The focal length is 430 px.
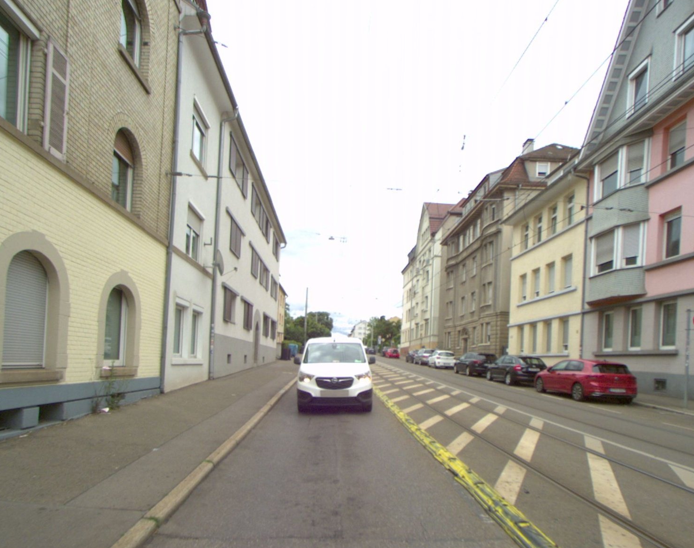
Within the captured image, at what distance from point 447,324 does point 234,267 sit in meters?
33.0

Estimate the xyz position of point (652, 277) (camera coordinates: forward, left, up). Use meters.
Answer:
(17.31, -11.62, -0.25)

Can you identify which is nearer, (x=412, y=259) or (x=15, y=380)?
(x=15, y=380)

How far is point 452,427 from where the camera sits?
977cm

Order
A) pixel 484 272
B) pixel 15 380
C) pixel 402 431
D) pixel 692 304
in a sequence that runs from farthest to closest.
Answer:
pixel 484 272, pixel 692 304, pixel 402 431, pixel 15 380

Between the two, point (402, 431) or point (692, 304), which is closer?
point (402, 431)

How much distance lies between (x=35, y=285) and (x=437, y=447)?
728cm

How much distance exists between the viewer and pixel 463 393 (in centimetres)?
1846

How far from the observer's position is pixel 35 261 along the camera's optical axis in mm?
6150

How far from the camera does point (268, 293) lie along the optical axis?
26.9 m

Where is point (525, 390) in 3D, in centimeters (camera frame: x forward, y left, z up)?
(2153, -901, -595)

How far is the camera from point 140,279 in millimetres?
9505

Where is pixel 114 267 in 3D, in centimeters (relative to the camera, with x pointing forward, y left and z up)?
(843, 461, 12)

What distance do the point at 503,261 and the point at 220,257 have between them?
25217mm

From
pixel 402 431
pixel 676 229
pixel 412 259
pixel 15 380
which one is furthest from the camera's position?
pixel 412 259

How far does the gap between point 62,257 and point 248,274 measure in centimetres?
1402

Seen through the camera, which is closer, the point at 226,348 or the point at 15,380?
the point at 15,380

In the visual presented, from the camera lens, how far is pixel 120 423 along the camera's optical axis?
7.44 meters

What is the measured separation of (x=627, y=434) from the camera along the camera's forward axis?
10.0m

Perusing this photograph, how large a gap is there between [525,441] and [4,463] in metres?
8.92

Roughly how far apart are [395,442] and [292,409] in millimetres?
3603

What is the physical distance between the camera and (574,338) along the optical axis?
22.0 m

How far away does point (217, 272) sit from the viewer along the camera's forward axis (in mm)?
15391
